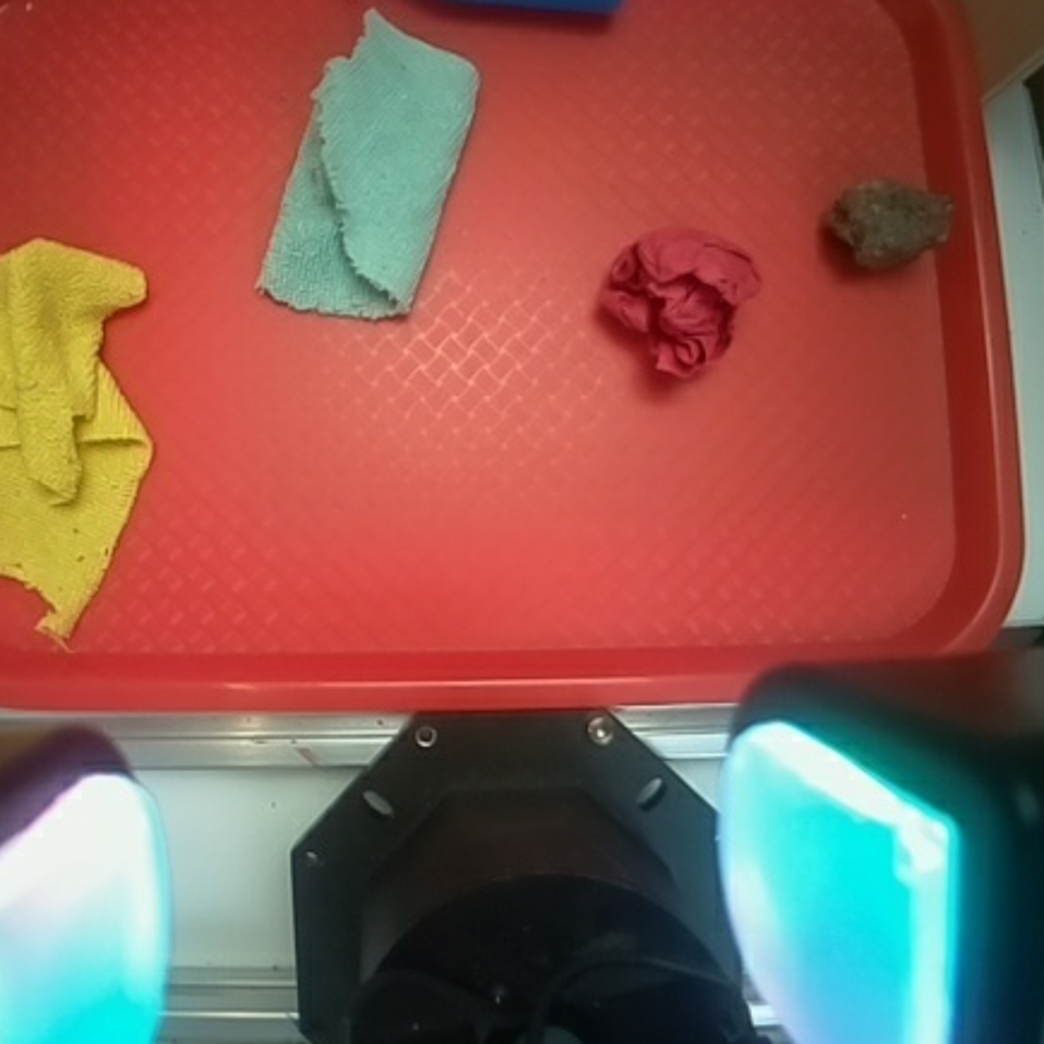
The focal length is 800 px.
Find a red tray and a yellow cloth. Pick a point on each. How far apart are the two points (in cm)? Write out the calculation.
Red tray: at (486, 613), depth ≈ 28.7 cm
Yellow cloth: at (49, 426), depth ≈ 26.3 cm
Difference across the image ≈ 16.2 cm
Depth difference = 28.7 - 26.3 = 2.4 cm
Straight-line distance = √(difference across the image² + depth difference²) = √(16.2² + 2.4²) = 16.4 cm
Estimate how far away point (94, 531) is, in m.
0.28
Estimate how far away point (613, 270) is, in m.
0.28
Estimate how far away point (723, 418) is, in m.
0.29
